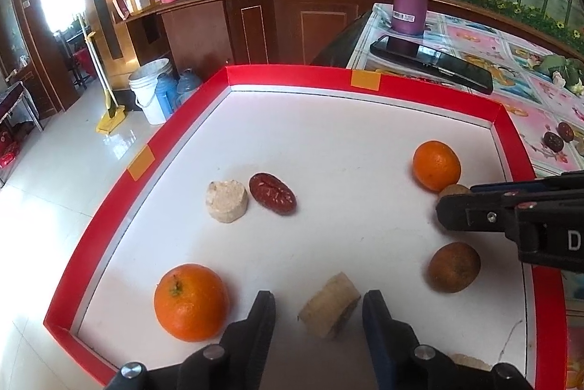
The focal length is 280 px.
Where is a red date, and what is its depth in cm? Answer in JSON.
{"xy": [272, 199], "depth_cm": 15.0}
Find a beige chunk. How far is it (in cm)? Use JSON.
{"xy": [329, 311], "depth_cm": 10.8}
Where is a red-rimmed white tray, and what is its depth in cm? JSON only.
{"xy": [92, 263], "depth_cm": 13.2}
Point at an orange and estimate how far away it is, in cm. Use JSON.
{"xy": [191, 302], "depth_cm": 10.2}
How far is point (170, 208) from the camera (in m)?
0.166
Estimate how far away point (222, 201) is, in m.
0.149
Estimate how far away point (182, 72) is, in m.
1.339
